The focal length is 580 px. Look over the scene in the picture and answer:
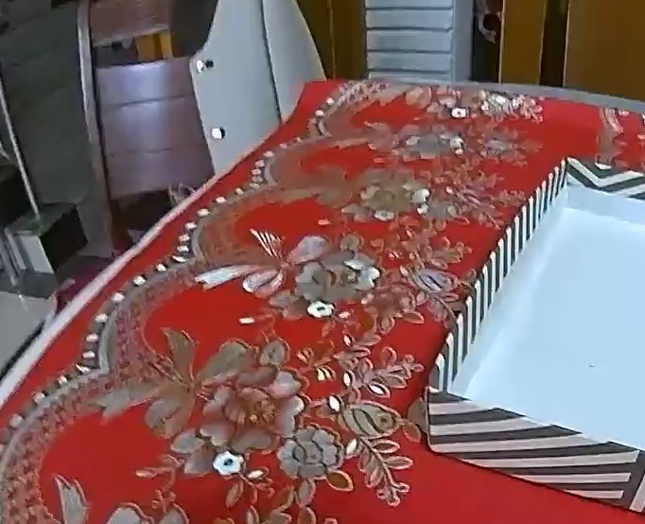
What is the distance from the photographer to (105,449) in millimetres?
254

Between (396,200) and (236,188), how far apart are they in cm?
13.3

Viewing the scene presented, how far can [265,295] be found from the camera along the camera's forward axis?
1.088ft

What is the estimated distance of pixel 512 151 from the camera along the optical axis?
45.9cm

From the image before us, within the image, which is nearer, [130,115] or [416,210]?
[416,210]

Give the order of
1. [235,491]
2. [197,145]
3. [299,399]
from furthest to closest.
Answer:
[197,145] → [299,399] → [235,491]

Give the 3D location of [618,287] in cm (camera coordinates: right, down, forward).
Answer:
(16.0, 0.9, 28.8)

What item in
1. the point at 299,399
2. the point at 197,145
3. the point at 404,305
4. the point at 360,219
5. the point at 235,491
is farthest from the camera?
the point at 197,145

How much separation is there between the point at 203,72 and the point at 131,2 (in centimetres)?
21.7

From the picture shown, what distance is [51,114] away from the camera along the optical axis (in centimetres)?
217.0

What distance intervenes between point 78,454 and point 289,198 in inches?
9.45

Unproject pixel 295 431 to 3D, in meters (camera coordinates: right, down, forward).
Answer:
(-0.013, 0.072, 0.243)

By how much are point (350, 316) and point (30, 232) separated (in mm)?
2068

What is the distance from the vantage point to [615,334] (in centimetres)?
25.8

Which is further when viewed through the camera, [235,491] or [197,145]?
[197,145]

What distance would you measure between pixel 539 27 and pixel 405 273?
88.4 cm

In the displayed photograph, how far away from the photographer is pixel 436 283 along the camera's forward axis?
0.317 m

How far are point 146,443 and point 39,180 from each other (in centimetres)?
220.9

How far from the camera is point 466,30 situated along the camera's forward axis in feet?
3.786

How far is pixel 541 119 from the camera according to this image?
0.511 metres

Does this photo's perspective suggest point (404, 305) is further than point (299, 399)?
Yes

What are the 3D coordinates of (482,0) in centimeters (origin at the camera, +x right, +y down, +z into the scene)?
(29.9, -58.2, 114.7)

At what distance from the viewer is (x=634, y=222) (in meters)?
0.337
